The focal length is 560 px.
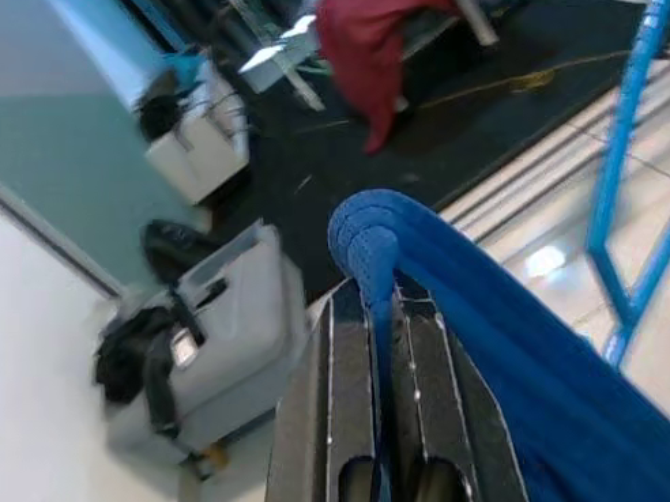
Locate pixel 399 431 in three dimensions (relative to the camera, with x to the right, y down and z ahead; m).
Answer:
(0.009, 0.024, 0.075)

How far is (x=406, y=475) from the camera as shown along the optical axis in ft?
0.240

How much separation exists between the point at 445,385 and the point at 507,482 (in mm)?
14

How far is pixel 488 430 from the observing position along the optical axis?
0.074 metres

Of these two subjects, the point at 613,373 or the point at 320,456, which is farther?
the point at 613,373

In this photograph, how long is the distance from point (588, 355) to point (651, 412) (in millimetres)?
27

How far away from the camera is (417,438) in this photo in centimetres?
7.2

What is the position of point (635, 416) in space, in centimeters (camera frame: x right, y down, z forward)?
(7.3, 4.0, 13.6)

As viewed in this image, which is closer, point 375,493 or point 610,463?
point 375,493

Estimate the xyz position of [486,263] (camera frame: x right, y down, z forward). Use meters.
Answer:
(0.033, 0.002, 0.122)

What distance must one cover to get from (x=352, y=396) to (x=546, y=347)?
0.223 ft

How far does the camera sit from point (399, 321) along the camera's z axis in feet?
0.287

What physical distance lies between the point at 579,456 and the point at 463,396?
69 mm

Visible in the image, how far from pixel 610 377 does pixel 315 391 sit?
0.088 meters

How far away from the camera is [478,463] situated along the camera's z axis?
70 mm

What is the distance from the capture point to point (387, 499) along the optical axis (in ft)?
0.274

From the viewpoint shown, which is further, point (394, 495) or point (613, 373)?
point (613, 373)

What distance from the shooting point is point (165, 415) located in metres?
1.116

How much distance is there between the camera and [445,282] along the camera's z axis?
0.117 m

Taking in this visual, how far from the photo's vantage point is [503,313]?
0.403ft

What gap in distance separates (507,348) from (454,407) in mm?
51
